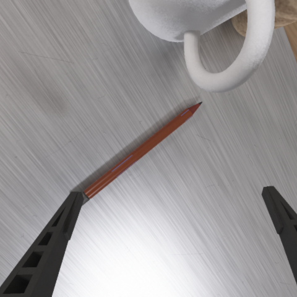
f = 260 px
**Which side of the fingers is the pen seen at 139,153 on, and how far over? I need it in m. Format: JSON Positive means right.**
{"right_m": -0.02}

